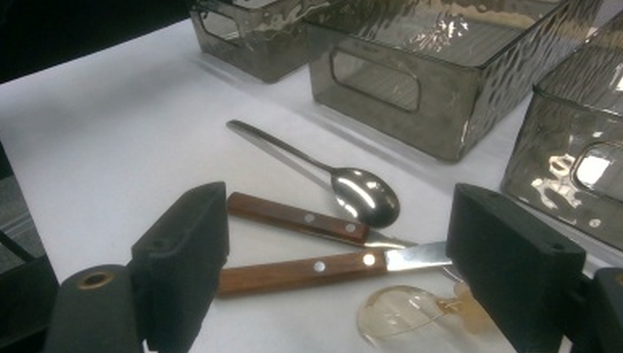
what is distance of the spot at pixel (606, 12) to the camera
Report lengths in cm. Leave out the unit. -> 35.8
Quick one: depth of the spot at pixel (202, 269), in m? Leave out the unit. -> 0.078
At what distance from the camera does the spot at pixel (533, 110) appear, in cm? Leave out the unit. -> 18.8
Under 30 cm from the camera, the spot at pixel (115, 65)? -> no
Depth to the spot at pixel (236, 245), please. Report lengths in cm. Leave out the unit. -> 22.2
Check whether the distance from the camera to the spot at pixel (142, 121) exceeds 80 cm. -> no
